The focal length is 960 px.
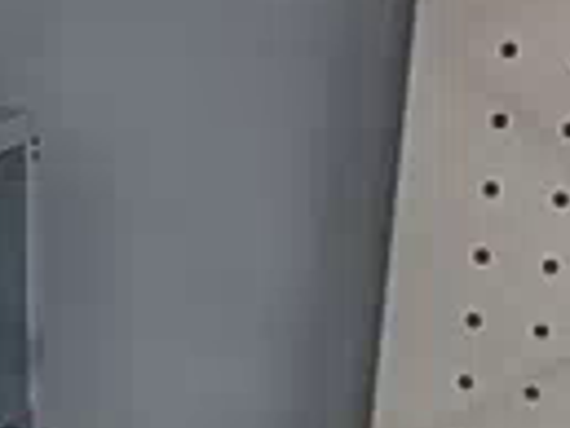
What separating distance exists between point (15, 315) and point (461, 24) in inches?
7.81

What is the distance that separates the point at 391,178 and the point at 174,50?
116mm

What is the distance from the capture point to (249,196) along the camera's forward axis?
17.99 inches

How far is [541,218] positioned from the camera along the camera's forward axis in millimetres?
386

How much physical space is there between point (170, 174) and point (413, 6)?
0.464 ft

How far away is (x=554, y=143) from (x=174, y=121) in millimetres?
179

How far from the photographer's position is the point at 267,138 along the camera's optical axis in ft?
1.466

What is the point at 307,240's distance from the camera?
45.4 cm

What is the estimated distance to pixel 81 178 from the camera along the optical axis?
480 millimetres

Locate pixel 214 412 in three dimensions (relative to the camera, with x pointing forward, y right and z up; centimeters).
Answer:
(49.4, -3.3, -9.9)

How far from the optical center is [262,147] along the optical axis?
1.471 feet

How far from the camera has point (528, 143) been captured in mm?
380

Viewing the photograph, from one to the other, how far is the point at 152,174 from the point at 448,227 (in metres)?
0.150

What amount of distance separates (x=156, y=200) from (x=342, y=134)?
0.098 m

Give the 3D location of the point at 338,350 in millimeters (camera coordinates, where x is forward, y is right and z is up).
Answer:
(465, 27, -65)

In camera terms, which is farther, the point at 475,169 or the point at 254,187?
the point at 254,187

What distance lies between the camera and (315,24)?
1.396 ft

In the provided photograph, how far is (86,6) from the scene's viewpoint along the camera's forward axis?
17.94 inches

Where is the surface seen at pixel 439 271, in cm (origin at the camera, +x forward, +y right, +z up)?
(40.5, 6.7, -2.4)
